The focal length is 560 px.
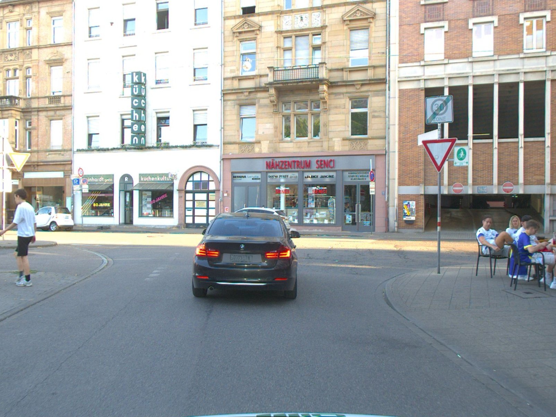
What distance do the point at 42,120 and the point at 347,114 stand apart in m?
22.9

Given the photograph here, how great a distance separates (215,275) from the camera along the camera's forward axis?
862 centimetres

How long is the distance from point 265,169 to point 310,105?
15.5 feet

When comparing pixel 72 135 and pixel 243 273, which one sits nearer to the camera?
pixel 243 273

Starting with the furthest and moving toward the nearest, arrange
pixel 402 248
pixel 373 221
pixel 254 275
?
pixel 373 221 > pixel 402 248 > pixel 254 275

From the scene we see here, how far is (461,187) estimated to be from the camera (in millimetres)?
31836

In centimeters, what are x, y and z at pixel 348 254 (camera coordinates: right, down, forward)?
(221, 139, 1763)

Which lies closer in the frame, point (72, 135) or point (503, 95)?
point (503, 95)

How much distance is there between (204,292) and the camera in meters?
9.26

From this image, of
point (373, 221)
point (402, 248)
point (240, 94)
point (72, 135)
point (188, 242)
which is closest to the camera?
point (402, 248)

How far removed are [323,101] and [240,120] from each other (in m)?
5.79

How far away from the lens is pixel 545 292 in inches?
383

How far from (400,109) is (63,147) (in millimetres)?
24184

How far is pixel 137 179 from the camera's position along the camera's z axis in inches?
1520

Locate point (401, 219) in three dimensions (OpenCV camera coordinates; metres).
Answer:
(7.21, 0.64, 32.82)

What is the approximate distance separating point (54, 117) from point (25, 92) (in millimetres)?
3413

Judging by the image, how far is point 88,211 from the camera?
40.5 metres

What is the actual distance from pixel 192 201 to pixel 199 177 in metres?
1.62

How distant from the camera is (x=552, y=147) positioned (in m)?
30.4

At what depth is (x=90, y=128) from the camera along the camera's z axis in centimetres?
4012

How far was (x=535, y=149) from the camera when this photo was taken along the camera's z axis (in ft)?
101

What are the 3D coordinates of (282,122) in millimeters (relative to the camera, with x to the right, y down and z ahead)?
(271, -5171, 35309)
